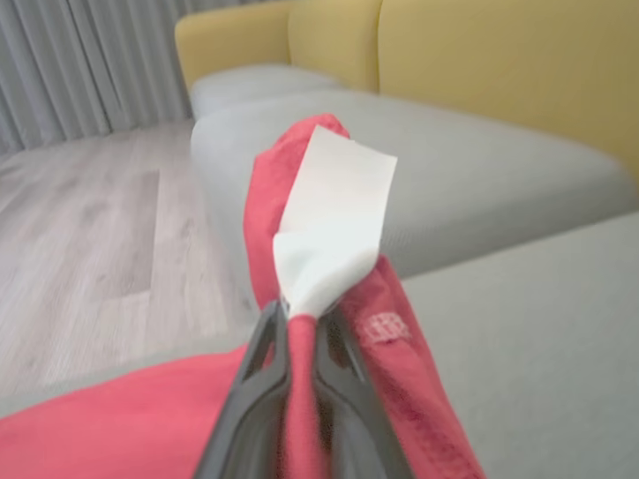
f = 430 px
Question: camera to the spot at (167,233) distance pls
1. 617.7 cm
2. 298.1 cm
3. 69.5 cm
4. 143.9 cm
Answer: 4

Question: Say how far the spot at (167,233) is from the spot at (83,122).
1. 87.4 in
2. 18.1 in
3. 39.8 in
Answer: 1

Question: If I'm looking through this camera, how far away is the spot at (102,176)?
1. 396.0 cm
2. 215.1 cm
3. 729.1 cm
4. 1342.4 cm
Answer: 2

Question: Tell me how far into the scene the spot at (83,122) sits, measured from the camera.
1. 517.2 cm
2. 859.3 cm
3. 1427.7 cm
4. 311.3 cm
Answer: 4

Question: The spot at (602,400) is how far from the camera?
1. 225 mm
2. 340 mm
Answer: 1

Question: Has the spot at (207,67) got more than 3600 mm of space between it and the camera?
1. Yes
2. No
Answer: 2

